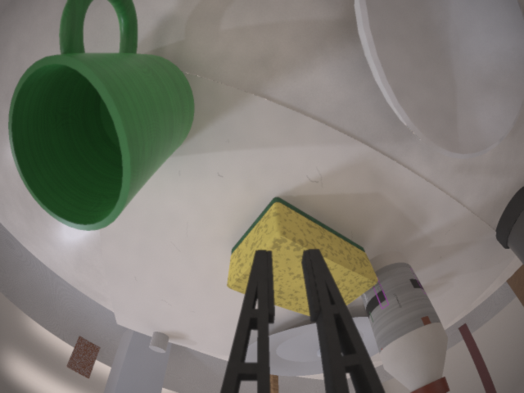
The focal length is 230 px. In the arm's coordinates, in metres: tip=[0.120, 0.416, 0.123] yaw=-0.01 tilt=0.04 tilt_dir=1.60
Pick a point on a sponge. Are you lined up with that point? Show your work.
Sponge: pixel (287, 246)
Where the gripper would land: (276, 173)
Error right in the picture ~ 0.005 m
Error up in the picture ~ -0.027 m
Picture right, in the arm's axes = (cos(yaw), sin(yaw)) = (cos(-0.01), sin(-0.01)) = (1.000, -0.010)
Picture up, in the arm's axes = (-sin(yaw), cos(yaw)) = (0.010, 1.000)
Move = error right * picture right + error up * picture up = 0.005 * (1.000, -0.010) + (-0.027) * (0.010, 1.000) = (0.005, -0.027) m
Goal = tip + move = (0.120, 0.416) + (0.005, -0.027) = (0.125, 0.389) m
Length of the move = sqrt(0.005**2 + (-0.027)**2) = 0.027 m
Lined up (within 0.02 m)? 0.027 >= 0.02, so no
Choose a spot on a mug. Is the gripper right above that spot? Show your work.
Mug: pixel (81, 126)
Where the gripper would land: (276, 173)
Error right in the picture ~ -0.115 m
Error up in the picture ~ 0.047 m
Picture right, in the arm's axes = (cos(yaw), sin(yaw)) = (cos(-0.01), sin(-0.01)) = (1.000, -0.010)
Picture up, in the arm's axes = (-sin(yaw), cos(yaw)) = (0.010, 1.000)
Move = error right * picture right + error up * picture up = -0.115 * (1.000, -0.010) + 0.047 * (0.010, 1.000) = (-0.115, 0.048) m
Goal = tip + move = (0.120, 0.416) + (-0.115, 0.048) = (0.005, 0.464) m
Length of the move = sqrt((-0.115)**2 + 0.048**2) = 0.125 m
Lined up (within 0.02 m)? 0.125 >= 0.02, so no
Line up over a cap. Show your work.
Cap: pixel (159, 342)
Where the gripper would land: (276, 173)
Error right in the picture ~ -0.155 m
Error up in the picture ~ -0.247 m
Picture right, in the arm's axes = (cos(yaw), sin(yaw)) = (cos(-0.01), sin(-0.01)) = (1.000, -0.010)
Picture up, in the arm's axes = (-sin(yaw), cos(yaw)) = (0.010, 1.000)
Move = error right * picture right + error up * picture up = -0.155 * (1.000, -0.010) + (-0.247) * (0.010, 1.000) = (-0.157, -0.245) m
Goal = tip + move = (0.120, 0.416) + (-0.157, -0.245) = (-0.037, 0.171) m
Length of the move = sqrt((-0.157)**2 + (-0.245)**2) = 0.291 m
Already lined up (within 0.02 m)? 0.291 >= 0.02, so no
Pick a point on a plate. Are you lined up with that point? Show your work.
Plate: pixel (304, 349)
Where the gripper would land: (276, 173)
Error right in the picture ~ 0.055 m
Error up in the picture ~ -0.277 m
Picture right, in the arm's axes = (cos(yaw), sin(yaw)) = (cos(-0.01), sin(-0.01)) = (1.000, -0.010)
Picture up, in the arm's axes = (-sin(yaw), cos(yaw)) = (0.010, 1.000)
Move = error right * picture right + error up * picture up = 0.055 * (1.000, -0.010) + (-0.277) * (0.010, 1.000) = (0.052, -0.278) m
Goal = tip + move = (0.120, 0.416) + (0.052, -0.278) = (0.172, 0.138) m
Length of the move = sqrt(0.052**2 + (-0.278)**2) = 0.283 m
Lined up (within 0.02 m)? 0.283 >= 0.02, so no
